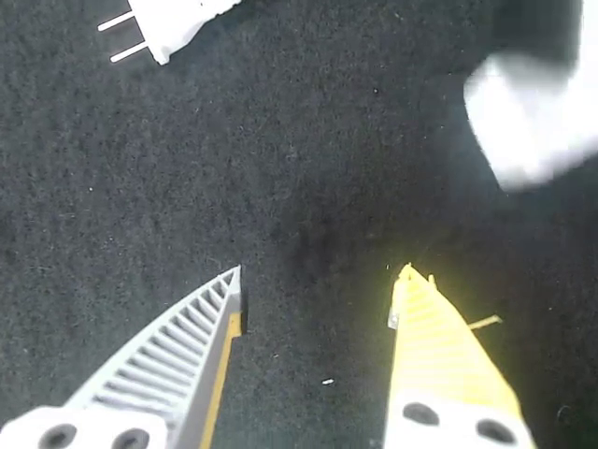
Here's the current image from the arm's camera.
Operator: Where along the depth axis is the table at (280,179), counting from the camera (centimetres)?
Robot: 16.4
Operator: What depth would a depth sensor at the camera report for the surface at (491,293) (centimetres)?
Robot: 15.7
Operator: How far from the camera would you say the loose plug at (173,23) is (centimetres)?
Robot: 15.9
Operator: Tell me the distance from the viewpoint to the surface at (299,418). (in centimetres)
Robot: 15.8
